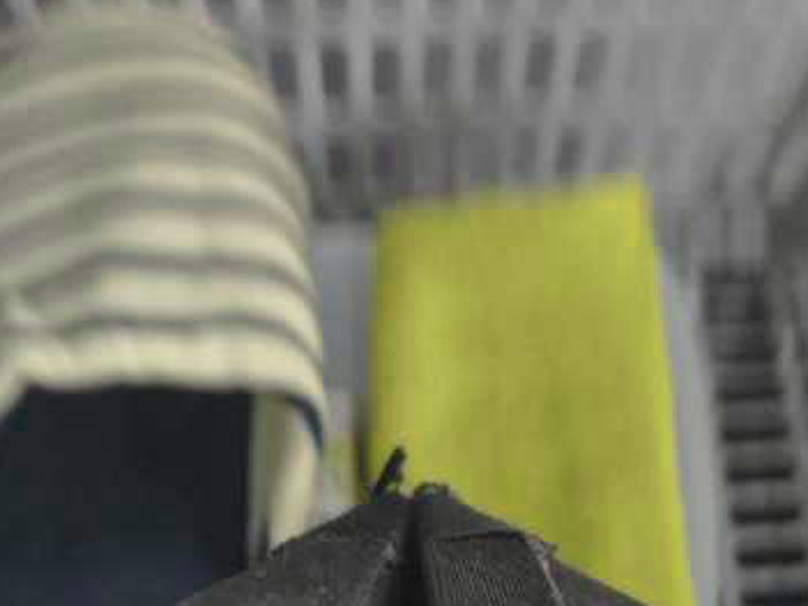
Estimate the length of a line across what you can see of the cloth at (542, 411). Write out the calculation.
Physical span ≈ 7.8 cm
Opposite edges: (367, 431), (671, 398)
Span in the image = √((671 - 367)² + (431 - 398)²) = 306 px
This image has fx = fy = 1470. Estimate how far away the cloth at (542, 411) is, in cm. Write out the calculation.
Distance = focal length · physical span / span in the image = 1470 · 7.8 / 306 = 37.5 cm
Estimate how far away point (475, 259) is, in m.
0.388
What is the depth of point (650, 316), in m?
0.379
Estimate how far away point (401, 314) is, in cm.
38.8
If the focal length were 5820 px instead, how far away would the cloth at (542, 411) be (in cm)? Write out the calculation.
Distance = focal length · physical span / span in the image = 5820 · 7.8 / 306 = 148.4 cm
